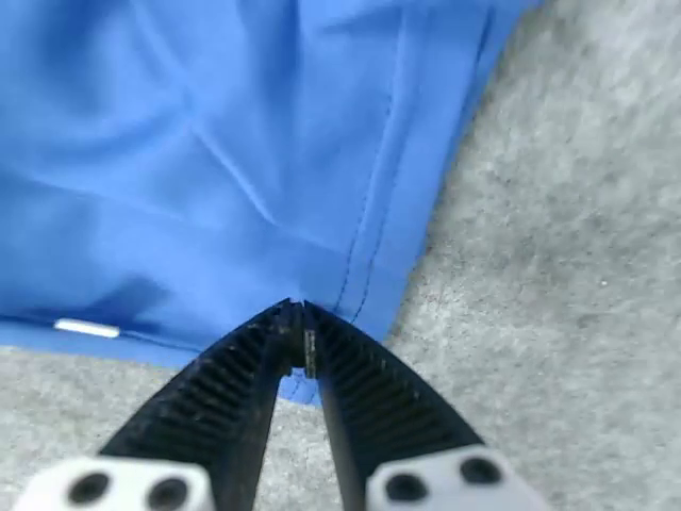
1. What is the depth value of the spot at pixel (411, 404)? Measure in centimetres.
Maybe 9.4 centimetres.
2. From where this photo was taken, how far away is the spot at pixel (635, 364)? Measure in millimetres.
Roughly 145 millimetres from the viewpoint.
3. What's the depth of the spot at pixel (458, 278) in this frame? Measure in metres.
The camera is 0.136 metres from the spot at pixel (458, 278).
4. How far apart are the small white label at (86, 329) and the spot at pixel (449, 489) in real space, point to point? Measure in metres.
Best guess: 0.117 metres.
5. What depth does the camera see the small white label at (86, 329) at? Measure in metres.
Looks like 0.145 metres.
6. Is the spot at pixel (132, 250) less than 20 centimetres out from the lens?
Yep.
